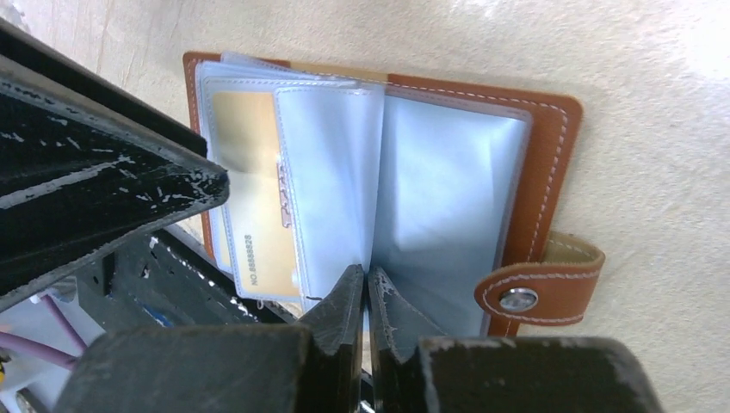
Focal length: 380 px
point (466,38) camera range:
112 millimeters
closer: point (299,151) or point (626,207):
point (626,207)
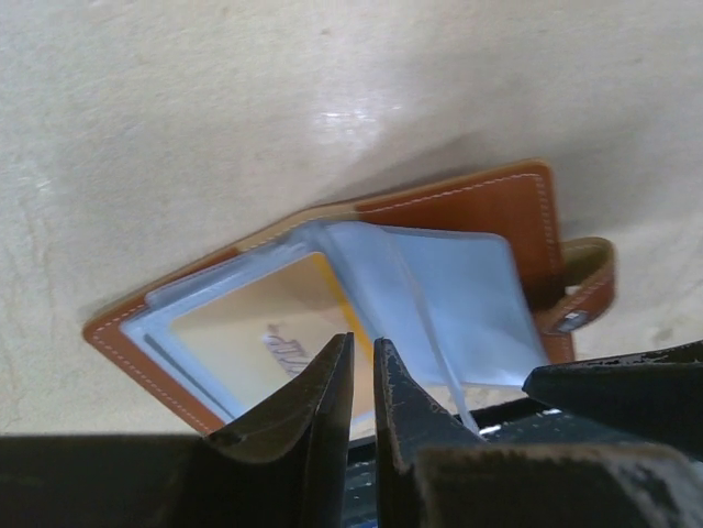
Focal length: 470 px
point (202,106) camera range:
133 millimeters
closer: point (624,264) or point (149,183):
point (149,183)
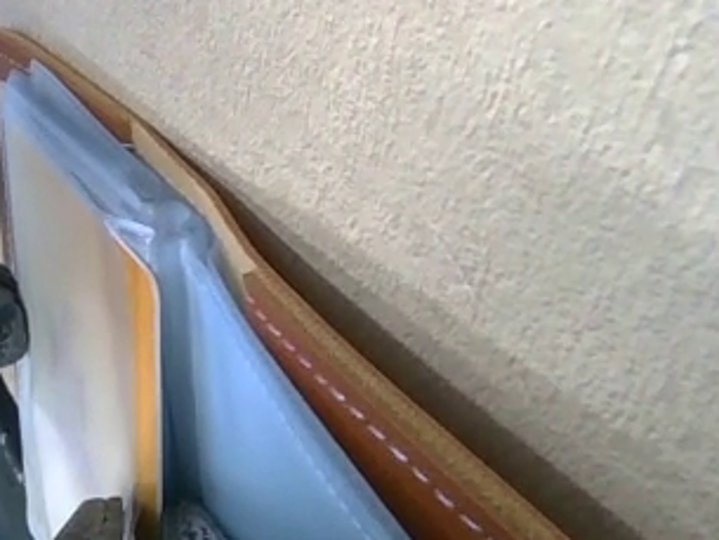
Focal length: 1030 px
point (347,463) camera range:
96 millimeters
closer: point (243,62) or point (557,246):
point (557,246)
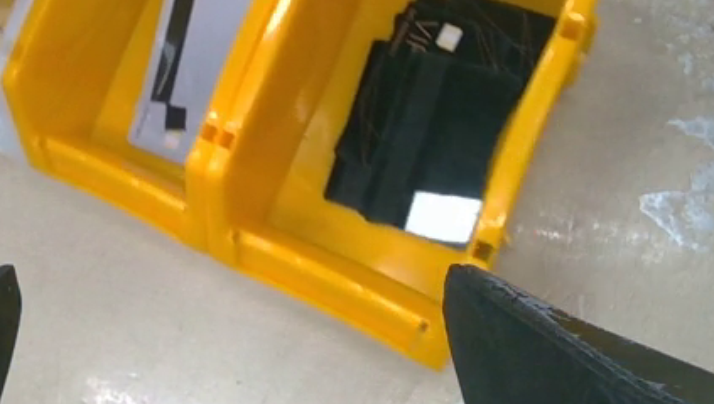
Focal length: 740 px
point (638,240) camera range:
349 millimeters
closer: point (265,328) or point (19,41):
point (19,41)
